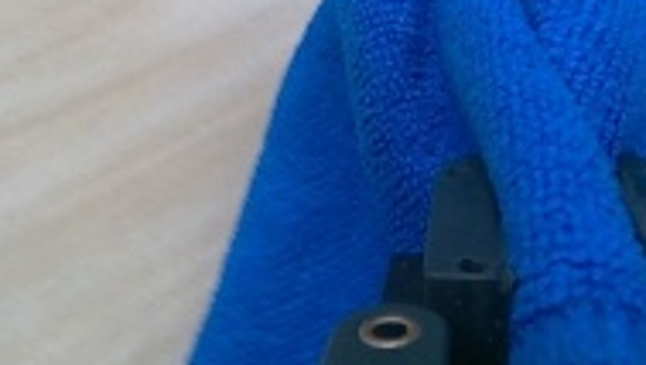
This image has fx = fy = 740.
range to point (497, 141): 9.3 cm
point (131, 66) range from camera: 21.0 cm
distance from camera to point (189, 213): 18.2 cm
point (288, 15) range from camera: 21.5 cm
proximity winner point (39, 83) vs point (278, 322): point (278, 322)
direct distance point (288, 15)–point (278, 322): 10.1 cm
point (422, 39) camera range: 12.6 cm
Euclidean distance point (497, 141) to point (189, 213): 10.4 cm
